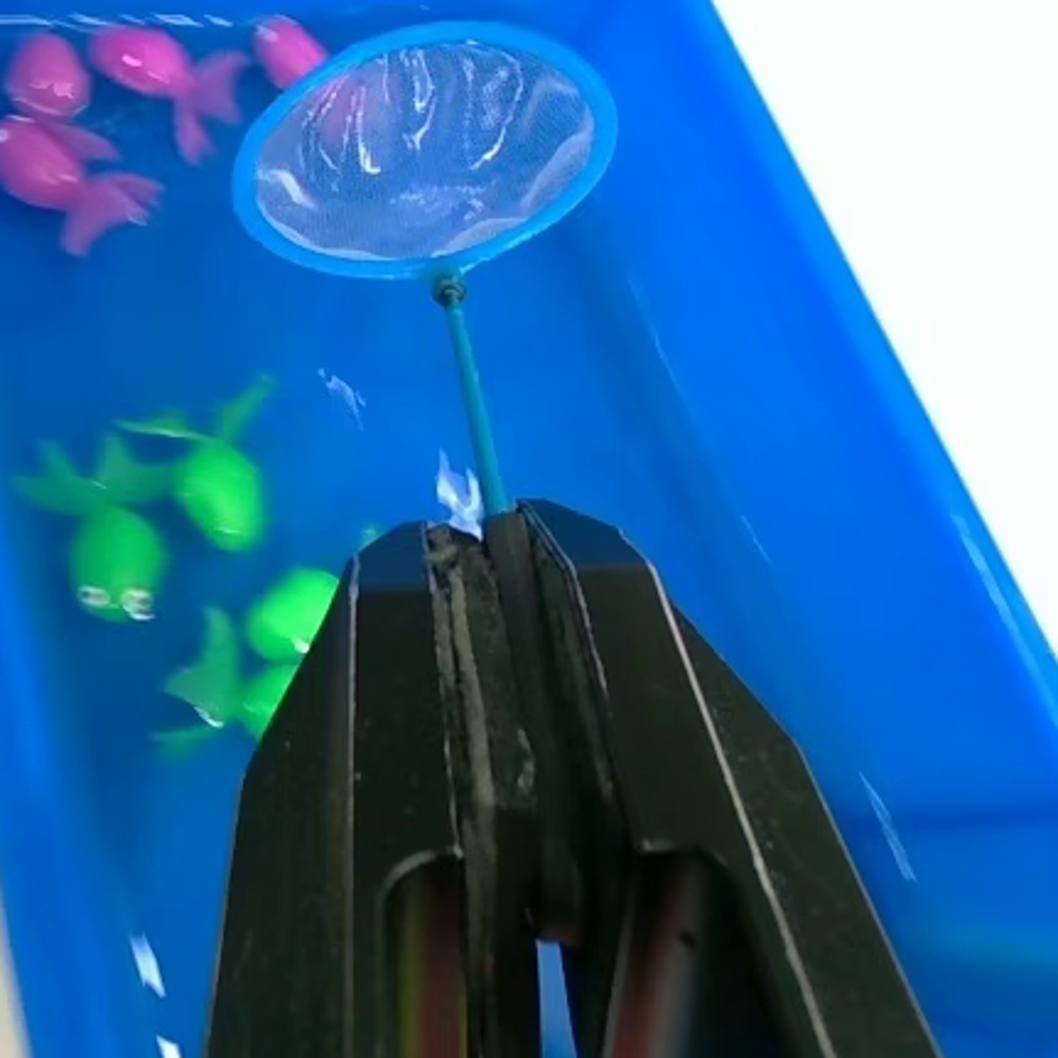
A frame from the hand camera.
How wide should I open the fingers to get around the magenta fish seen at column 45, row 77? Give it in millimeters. About 19 millimeters.
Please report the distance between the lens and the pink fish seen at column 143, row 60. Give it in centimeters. 23.3 centimeters from the camera.
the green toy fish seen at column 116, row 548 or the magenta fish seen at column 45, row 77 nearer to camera That's the green toy fish.
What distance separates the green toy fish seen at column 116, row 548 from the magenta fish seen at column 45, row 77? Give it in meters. About 0.113 meters, straight-line.
